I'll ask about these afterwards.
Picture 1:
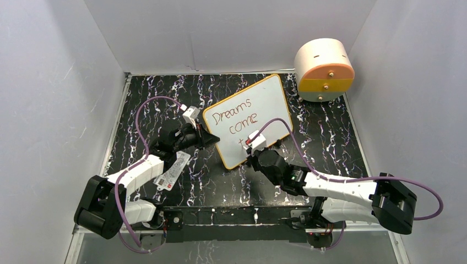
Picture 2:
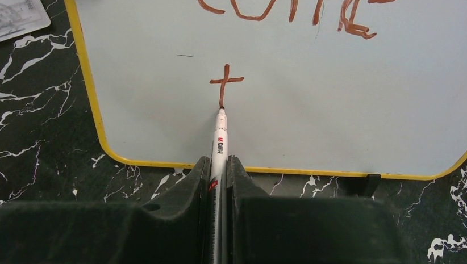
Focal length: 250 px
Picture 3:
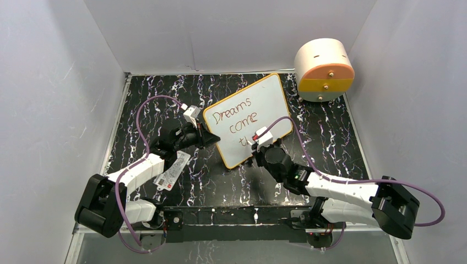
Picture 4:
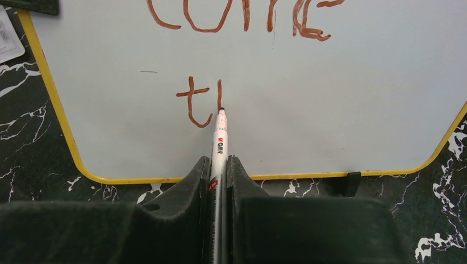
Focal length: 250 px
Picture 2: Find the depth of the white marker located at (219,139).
6.2 inches.
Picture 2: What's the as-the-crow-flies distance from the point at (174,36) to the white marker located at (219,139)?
3.0 inches.
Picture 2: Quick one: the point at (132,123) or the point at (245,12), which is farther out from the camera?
The point at (132,123).
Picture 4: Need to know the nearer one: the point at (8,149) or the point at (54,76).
The point at (54,76).
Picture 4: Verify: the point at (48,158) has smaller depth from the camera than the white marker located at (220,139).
No.
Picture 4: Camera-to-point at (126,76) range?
6.9 inches.
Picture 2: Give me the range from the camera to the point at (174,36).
6.5 inches.
